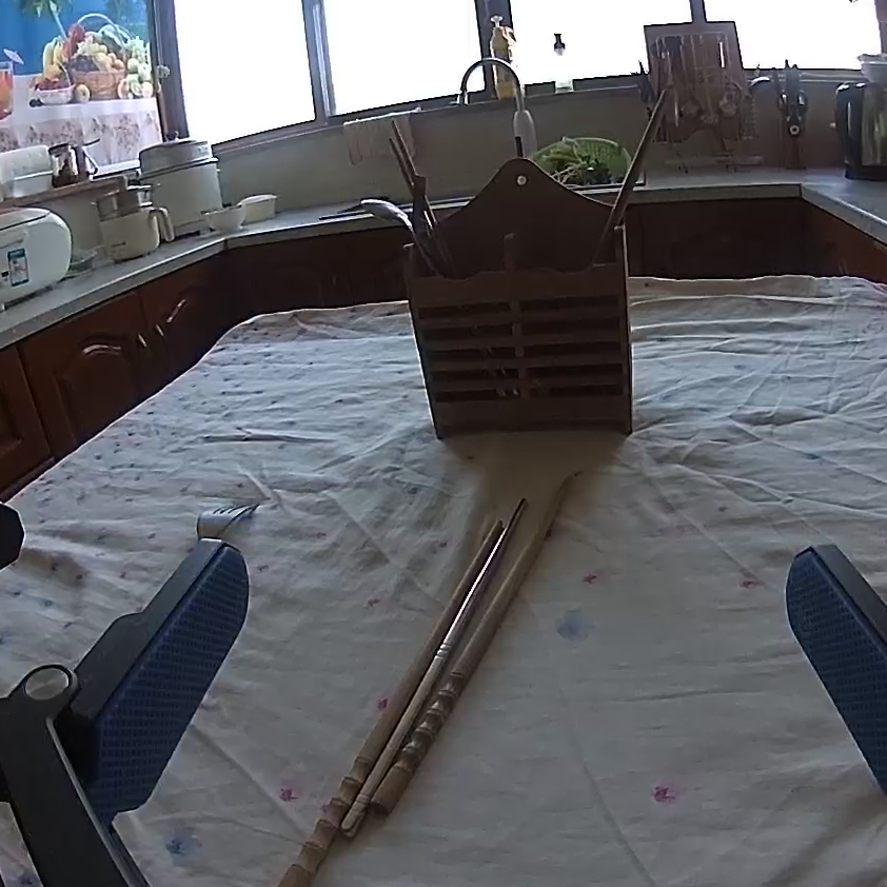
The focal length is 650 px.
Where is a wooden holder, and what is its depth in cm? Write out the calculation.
Position in the image: (526, 340)
Edge pixels: (514, 159), (521, 429)
Apparent span = sqrt((521 - 514)**2 + (429 - 159)**2) = 270 px
Physical span ~ 19.3 cm
Depth = focal length * physical span / apparent span = 650 * 19.3 / 270 = 46.5 cm
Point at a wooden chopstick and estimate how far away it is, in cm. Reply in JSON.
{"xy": [432, 721], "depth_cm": 21.7}
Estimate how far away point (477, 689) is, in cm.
23.6
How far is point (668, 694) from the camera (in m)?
0.221
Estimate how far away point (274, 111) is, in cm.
218.5
